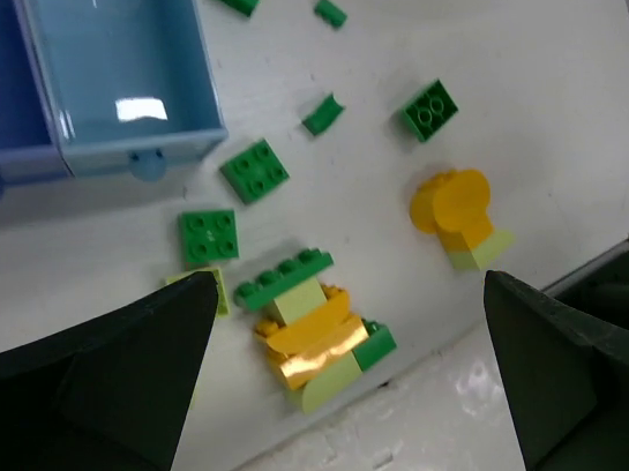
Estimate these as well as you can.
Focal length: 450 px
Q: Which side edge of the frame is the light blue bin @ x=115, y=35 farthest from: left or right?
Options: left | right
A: right
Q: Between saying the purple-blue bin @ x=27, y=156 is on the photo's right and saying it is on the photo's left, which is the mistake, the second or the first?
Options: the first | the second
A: the first
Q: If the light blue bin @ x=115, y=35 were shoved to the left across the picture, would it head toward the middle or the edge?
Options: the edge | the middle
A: the edge
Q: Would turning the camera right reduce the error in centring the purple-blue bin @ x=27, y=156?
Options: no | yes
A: no
